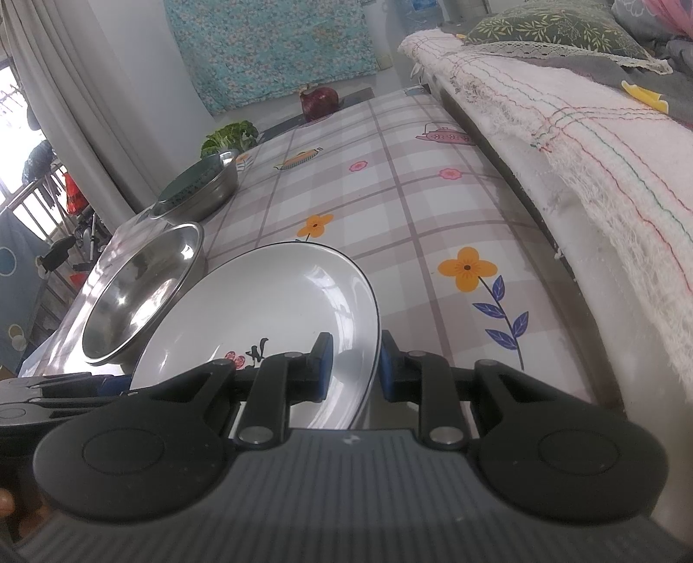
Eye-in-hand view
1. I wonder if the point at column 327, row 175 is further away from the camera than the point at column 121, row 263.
No
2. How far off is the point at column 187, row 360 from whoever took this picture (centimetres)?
18.9
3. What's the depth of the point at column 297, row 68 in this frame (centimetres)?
183.7
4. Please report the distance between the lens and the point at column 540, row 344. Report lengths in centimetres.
14.2
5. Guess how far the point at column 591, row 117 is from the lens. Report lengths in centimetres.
15.5
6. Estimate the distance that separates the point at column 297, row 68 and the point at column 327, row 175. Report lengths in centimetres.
192.5
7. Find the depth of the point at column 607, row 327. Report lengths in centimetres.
11.5
